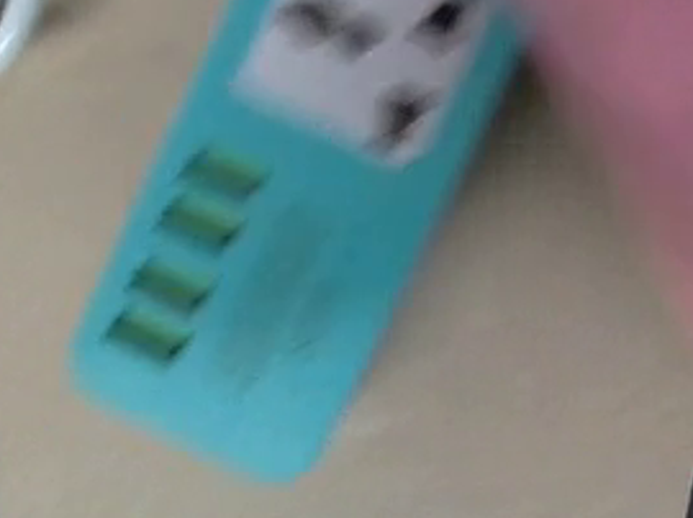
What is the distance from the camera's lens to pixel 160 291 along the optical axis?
0.176 meters

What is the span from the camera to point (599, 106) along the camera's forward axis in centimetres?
15.2

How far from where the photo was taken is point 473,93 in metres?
0.171

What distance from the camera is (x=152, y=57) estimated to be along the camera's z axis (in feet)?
0.728

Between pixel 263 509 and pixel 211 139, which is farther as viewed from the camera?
pixel 263 509

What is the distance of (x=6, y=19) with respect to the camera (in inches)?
8.02

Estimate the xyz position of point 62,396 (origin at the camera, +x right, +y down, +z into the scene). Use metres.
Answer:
(-0.063, 0.030, 0.227)

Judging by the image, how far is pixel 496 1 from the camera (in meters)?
0.168

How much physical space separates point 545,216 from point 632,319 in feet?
0.083

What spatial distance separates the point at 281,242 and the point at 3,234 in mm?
89

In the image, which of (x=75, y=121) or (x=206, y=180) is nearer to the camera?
(x=206, y=180)

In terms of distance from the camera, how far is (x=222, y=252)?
175mm

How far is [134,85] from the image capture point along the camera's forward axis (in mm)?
223

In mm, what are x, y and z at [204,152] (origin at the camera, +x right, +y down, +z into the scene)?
(-25, -19, 173)

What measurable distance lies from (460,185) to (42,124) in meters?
0.099

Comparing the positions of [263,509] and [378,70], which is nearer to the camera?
[378,70]

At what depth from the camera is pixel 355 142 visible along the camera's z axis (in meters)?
0.172

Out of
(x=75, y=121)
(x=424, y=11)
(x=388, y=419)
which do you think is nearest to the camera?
(x=424, y=11)

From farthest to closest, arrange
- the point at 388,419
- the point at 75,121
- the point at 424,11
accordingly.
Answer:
the point at 75,121 → the point at 388,419 → the point at 424,11

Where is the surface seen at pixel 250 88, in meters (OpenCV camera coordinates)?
(-0.017, -0.030, 0.172)

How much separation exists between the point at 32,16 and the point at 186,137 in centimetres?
5.7

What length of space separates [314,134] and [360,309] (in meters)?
0.031
